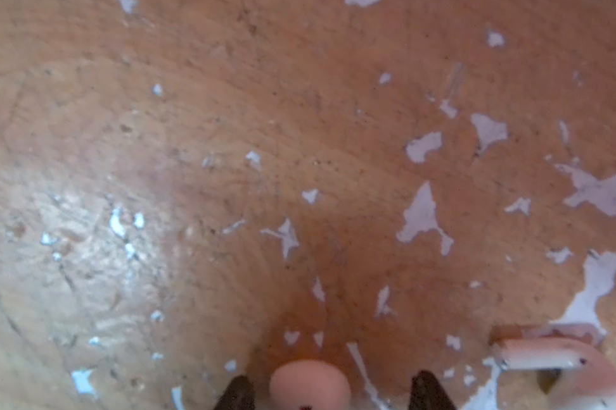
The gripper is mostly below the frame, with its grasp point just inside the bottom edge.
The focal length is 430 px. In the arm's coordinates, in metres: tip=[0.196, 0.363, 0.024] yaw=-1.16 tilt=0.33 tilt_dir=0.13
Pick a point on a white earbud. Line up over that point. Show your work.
White earbud: at (587, 398)
Where the gripper would land: (329, 395)
Gap right in the image ≈ 0.060 m
Gap up in the image ≈ -0.004 m
Image right, in the arm's axes = (cos(yaw), sin(yaw)) = (cos(-1.16), sin(-1.16)) = (0.399, -0.917)
Image up, in the arm's axes = (-sin(yaw), cos(yaw)) = (0.917, 0.399)
Move = gap right × image right + gap up × image up = 0.060 × (0.399, -0.917) + (-0.004) × (0.917, 0.399) = (0.020, -0.057) m
Goal = tip + move = (0.196, 0.363) + (0.020, -0.057) = (0.216, 0.306) m
Length of the move = √(0.020² + (-0.057)²) = 0.060 m
Lined up before moving (within 0.02 m)? 0.060 ≥ 0.02, so no
